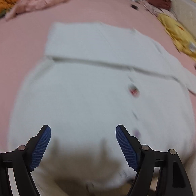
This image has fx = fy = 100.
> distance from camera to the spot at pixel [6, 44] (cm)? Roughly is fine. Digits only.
24
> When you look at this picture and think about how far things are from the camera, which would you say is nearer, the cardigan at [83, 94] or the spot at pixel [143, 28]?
cardigan at [83, 94]
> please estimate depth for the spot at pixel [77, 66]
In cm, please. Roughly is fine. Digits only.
23
